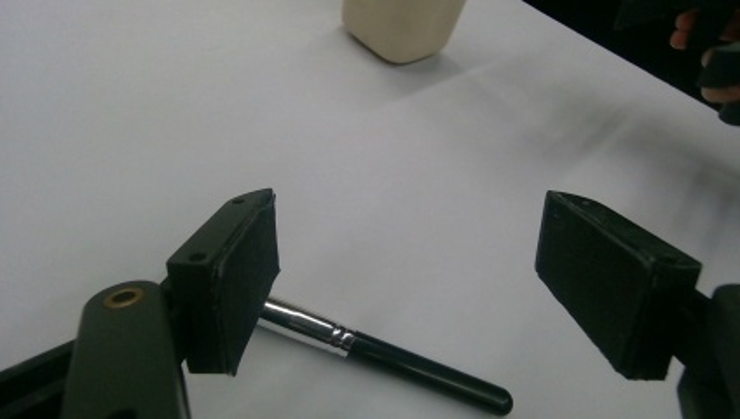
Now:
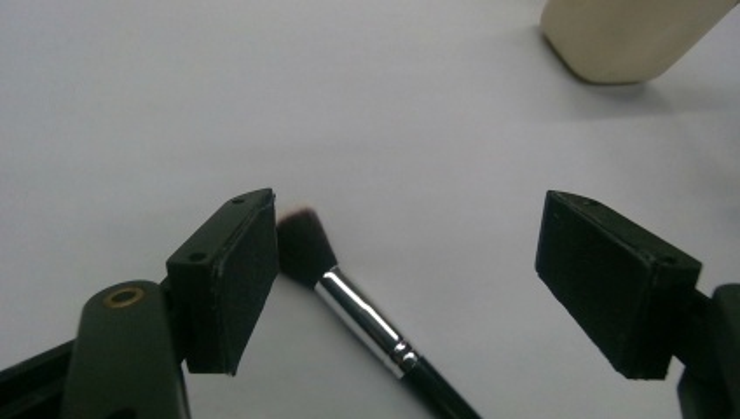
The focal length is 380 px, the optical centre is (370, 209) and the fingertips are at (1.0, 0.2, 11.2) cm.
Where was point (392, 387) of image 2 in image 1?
[342, 367]
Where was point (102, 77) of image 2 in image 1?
out of view
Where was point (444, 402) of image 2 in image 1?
[402, 363]
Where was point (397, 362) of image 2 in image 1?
[337, 345]
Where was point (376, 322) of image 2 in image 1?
[303, 319]
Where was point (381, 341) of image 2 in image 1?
[315, 333]
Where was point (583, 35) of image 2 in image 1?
[380, 28]
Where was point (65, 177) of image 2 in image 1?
out of view
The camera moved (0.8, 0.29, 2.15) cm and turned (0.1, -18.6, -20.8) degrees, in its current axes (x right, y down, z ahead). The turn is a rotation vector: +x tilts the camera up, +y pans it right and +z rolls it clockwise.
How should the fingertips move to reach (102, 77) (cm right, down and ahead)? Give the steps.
Match in image 1: out of view, so can't triangulate
Depth by eye ≈ 19.1 cm
Right of the camera = (x - centre x) × depth / focal length = (102 - 370) × 19.1 / 380 = -13.5 cm
Down from the camera = (y - centre y) × depth / focal length = (77 - 209) × 19.1 / 380 = -6.6 cm
Offset = (right, down, depth) - fingertips = (-13.5, -6.6, 19.1) - (1.0, 0.2, 11.2) = (-14.5, -6.8, 7.9) cm
Between the fingers? no
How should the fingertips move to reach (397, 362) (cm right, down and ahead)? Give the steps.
Match in image 1: (337, 345)
Lens distortion: small
Corrected for the turn = (337, 345) rotated by (-0.1, 18.6, 20.8) degrees = (412, 348)
Shift in x = 412 - 397 = 15 px
Pixels from centre = 412 - 370 = 42 px
Depth = (focal length × move right - pixels from centre × move ahead) / shift = (380 × 0.8 - 42 × 2.15) / 15 = (304 - 90.3) / 15 = 213.7 / 15 = 14.2 cm
Right of the camera = (x - centre x) × depth / focal length = (397 - 370) × 14.2 / 380 = 1.0 cm
Down from the camera = (y - centre y) × depth / focal length = (362 - 209) × 14.2 / 380 = 5.7 cm
Offset = (right, down, depth) - fingertips = (1.0, 5.7, 14.2) - (1.0, 0.2, 11.2) = (0.0, 5.5, 3.0) cm
Between the fingers? no
